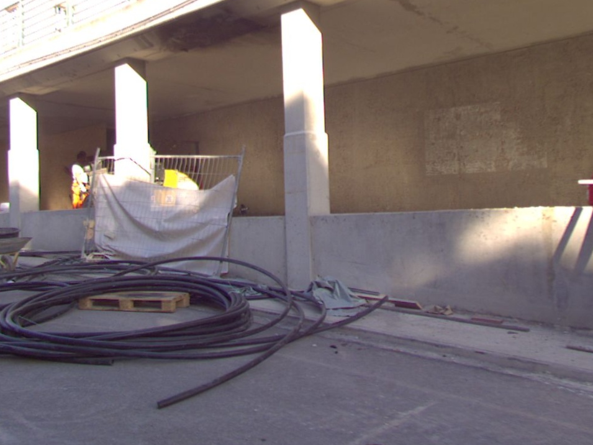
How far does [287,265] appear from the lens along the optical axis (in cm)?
823

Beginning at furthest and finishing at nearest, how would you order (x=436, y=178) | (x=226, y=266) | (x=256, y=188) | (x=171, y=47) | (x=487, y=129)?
(x=256, y=188), (x=436, y=178), (x=487, y=129), (x=171, y=47), (x=226, y=266)

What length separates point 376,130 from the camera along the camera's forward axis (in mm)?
13002

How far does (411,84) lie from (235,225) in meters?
5.41

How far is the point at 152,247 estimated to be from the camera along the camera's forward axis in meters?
10.2

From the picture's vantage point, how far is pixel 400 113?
41.3ft

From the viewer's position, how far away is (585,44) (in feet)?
33.0

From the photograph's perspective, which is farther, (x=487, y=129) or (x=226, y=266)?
(x=487, y=129)

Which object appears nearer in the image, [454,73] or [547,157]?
[547,157]

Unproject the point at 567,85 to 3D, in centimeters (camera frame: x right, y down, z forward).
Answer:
(464, -227, 1028)

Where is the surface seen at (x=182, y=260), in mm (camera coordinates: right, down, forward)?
(-1686, 533, 9345)

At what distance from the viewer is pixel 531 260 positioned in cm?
603

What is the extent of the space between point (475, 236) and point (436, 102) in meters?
6.16

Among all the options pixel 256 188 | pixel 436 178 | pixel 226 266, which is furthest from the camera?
pixel 256 188

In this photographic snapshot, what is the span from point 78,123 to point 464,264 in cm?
1459

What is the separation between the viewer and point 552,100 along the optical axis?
10.5 meters

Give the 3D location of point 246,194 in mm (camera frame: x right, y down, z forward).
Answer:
(-1250, -702, 15721)

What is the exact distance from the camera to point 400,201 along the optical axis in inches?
499

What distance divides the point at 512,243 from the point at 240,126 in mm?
10628

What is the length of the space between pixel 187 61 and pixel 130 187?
2.64 m

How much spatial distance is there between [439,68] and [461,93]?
699 millimetres

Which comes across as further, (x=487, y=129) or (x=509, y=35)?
(x=487, y=129)

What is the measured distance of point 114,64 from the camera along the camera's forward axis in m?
11.2
